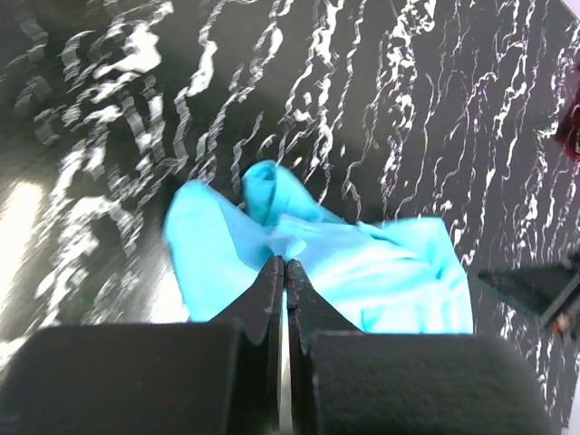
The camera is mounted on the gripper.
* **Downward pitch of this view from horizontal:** 63 degrees
